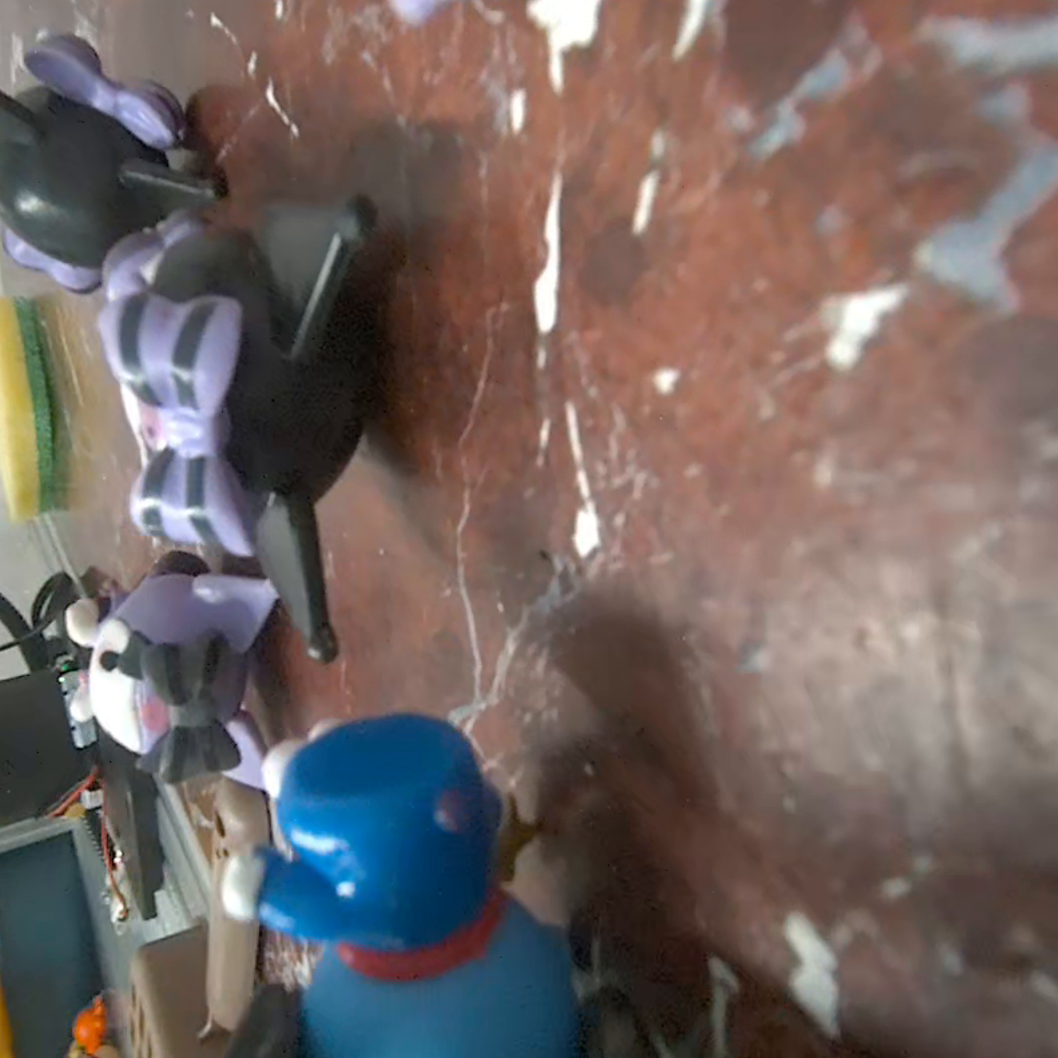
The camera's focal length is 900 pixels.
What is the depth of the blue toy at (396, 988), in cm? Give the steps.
Real size ≈ 2.6 cm
Edges: (301, 998), (574, 971)
Size in the image = √((574 - 301)² + (998 - 971)²) = 274 px
Depth = focal length · real size / size in the image = 900 · 2.6 / 274 = 8.5 cm
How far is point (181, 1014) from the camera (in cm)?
27.2
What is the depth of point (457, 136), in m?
0.100
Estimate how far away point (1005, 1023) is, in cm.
6.0
